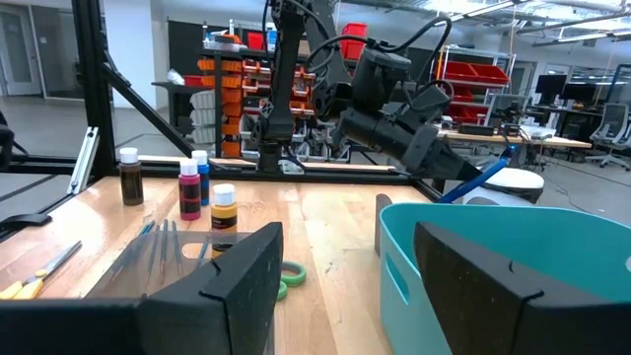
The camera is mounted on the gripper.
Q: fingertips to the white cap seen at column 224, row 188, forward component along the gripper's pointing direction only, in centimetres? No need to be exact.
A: around 30 centimeters
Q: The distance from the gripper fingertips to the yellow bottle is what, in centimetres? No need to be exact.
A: around 35 centimeters
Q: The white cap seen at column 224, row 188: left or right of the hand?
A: left
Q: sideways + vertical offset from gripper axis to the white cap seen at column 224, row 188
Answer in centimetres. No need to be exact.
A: left: 14 centimeters, down: 11 centimeters
